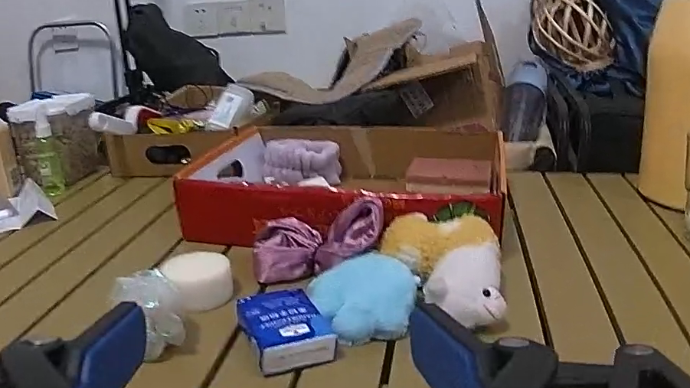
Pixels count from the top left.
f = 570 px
- If the camera image is displayed rotated a half-turn, which side, right or left, would the blue plush at [364, 293] be on relative to the round white sponge?
- left
- Looking from the camera, where would a wedge on the blue plush at [364, 293] stop it from drifting sideways into the round white sponge, right or left?
- left
- In a top-to-bottom list of what's in the photo, would the lilac headband be placed ahead of the small blue packet at [287, 331]?
- yes
- Which side of the small blue packet at [287, 331], right or left, should a spoon go if it must sit between the small blue packet at [287, 331] and the yellow-and-white plush at [456, 262] in the picture?
- right
- Is the yellow-and-white plush at [456, 262] the wrong answer to 'which is more to the left in this image, the yellow-and-white plush at [456, 262] or the small blue packet at [287, 331]?'
- yes
